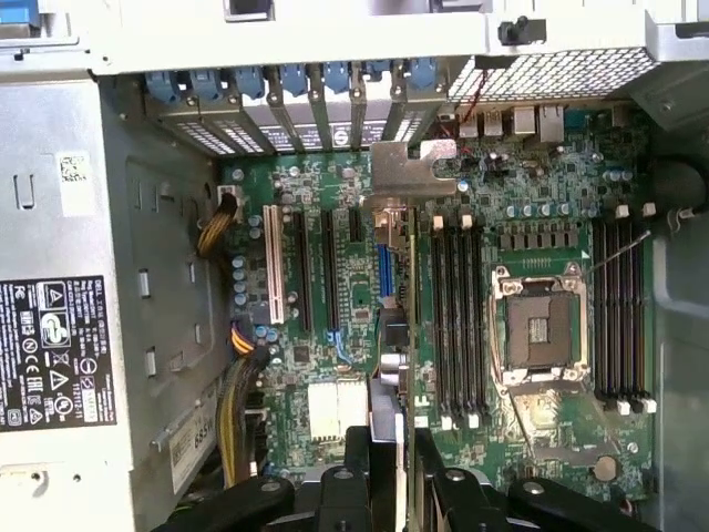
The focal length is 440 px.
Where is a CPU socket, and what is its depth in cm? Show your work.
Pixel: (543, 344)
Edges: (536, 278), (541, 382)
Apparent size = √((541 − 536)² + (382 − 278)²) = 104 px
Physical size ≈ 7.9 cm
Distance = focal length × physical size / apparent size = 440 × 7.9 / 104 = 33.4 cm
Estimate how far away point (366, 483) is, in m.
0.093
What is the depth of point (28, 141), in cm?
17.6
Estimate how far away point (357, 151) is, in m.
0.325
